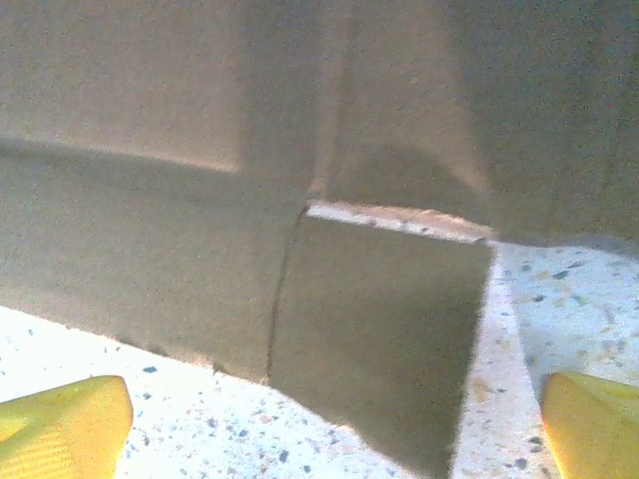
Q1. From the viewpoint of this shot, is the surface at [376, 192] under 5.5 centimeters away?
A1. no

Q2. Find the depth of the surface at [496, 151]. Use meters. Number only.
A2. 0.086

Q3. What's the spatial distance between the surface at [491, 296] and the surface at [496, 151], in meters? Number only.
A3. 0.032

